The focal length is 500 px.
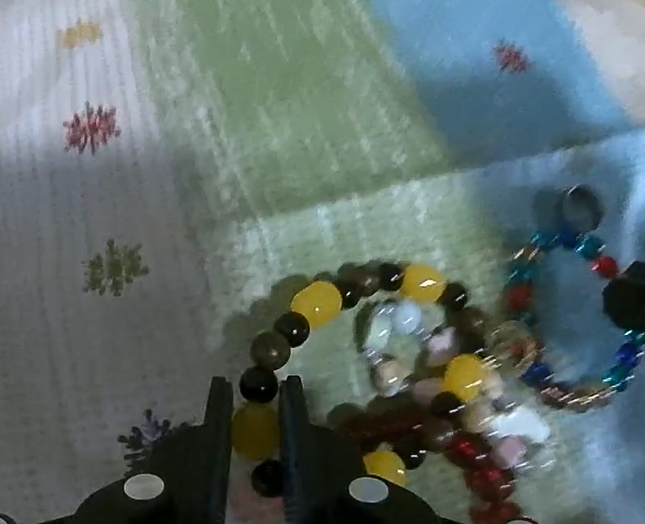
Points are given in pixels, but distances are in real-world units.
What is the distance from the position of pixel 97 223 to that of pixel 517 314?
0.146 meters

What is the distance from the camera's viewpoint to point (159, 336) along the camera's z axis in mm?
142

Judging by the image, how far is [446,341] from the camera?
6.19 inches

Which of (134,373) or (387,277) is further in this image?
(387,277)

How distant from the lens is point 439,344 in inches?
6.17

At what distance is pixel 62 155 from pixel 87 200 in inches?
0.93

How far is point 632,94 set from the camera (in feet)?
0.746

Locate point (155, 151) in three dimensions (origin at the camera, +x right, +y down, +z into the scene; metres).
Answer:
(-0.058, -0.039, 0.167)

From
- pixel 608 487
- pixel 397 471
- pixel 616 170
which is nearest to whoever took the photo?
pixel 397 471

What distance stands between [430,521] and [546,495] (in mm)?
101

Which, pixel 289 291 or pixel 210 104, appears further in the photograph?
pixel 210 104

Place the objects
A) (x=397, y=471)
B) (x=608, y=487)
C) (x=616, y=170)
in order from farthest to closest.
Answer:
1. (x=616, y=170)
2. (x=608, y=487)
3. (x=397, y=471)

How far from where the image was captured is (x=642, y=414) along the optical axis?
0.520 ft

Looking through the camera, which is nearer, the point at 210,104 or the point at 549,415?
the point at 549,415

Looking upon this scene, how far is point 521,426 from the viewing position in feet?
0.484

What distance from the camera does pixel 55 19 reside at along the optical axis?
0.188 meters

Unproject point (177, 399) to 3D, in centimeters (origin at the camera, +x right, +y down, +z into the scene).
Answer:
(-4.1, 4.0, 13.6)

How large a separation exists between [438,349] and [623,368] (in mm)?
67

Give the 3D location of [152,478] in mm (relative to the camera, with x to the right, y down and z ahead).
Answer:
(-28, 37, 75)

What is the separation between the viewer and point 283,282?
155mm

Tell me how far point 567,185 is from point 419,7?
0.361 ft

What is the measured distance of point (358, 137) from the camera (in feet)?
0.600

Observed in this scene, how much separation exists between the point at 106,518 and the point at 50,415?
0.077 meters
